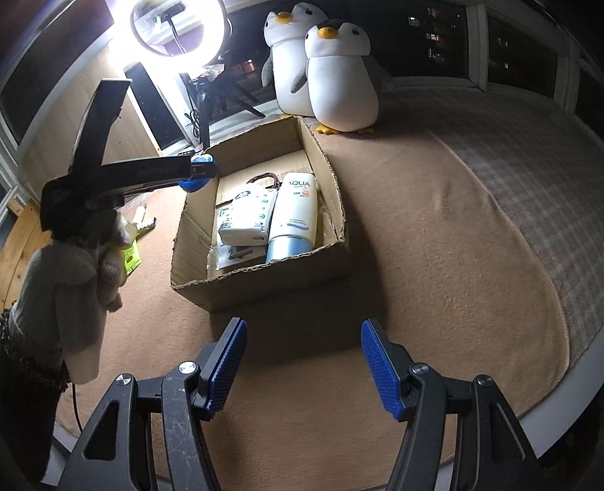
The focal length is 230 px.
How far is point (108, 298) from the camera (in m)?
0.131
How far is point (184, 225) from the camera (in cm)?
24.2
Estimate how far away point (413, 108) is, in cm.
37.8
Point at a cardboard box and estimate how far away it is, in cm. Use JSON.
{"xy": [279, 147], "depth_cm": 34.8}
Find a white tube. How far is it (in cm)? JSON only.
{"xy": [294, 215], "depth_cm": 23.1}
